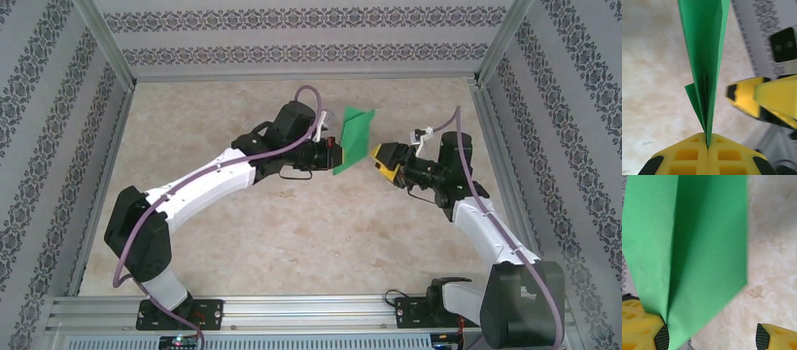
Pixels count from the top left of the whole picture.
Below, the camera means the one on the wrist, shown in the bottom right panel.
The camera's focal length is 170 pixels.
- the paper at pixel (703,236) distance from fingertips: 6 cm
